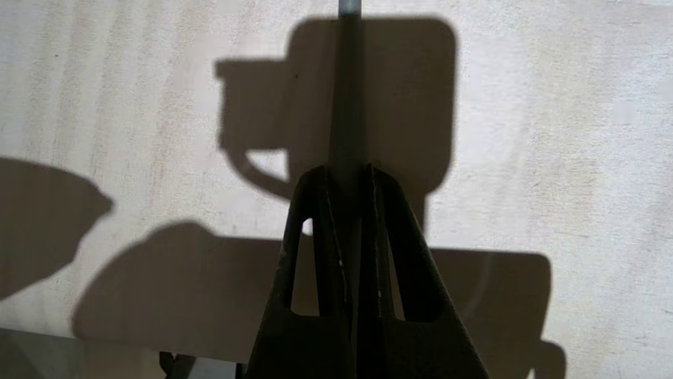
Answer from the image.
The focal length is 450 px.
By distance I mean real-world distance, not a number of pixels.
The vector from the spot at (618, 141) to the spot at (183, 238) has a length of 12.9 centimeters.
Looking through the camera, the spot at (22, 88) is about 12.3 centimeters away.
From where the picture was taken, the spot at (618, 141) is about 12.8 centimeters away.
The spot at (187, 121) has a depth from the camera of 12.6 centimeters.
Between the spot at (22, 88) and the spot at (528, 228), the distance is 15.4 centimeters.
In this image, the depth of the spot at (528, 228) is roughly 13.4 centimeters.
